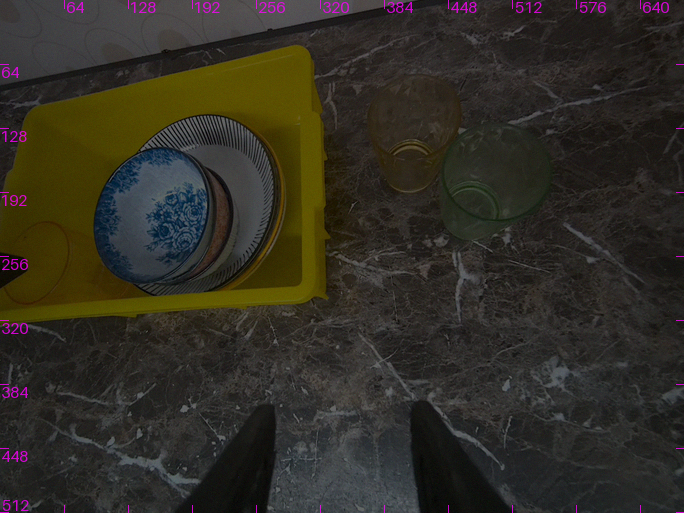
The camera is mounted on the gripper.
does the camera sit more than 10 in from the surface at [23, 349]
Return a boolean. true
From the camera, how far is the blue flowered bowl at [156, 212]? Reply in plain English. Roughly 11.8 in from the viewpoint.
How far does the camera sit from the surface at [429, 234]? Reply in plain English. 12.8 in or so.
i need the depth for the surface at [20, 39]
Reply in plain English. Depth: 19.0 in.
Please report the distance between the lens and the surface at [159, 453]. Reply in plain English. Looks like 13.1 in.
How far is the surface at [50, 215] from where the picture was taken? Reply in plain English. 14.2 in from the camera.
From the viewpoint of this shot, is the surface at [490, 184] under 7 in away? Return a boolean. false
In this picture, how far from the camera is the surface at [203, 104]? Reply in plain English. About 13.5 in.
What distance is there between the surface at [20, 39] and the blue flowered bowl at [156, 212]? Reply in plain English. Approximately 19.5 in.
